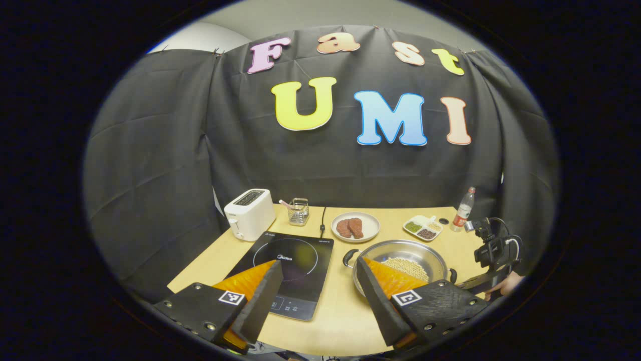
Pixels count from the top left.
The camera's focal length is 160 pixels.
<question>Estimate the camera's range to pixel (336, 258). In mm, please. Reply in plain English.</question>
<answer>It's 506 mm away.</answer>
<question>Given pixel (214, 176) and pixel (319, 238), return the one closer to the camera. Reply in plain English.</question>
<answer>Pixel (319, 238), it seems.</answer>
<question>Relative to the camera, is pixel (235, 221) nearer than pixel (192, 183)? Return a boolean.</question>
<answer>True</answer>
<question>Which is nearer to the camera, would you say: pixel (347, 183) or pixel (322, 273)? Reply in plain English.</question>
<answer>Going with pixel (322, 273).</answer>
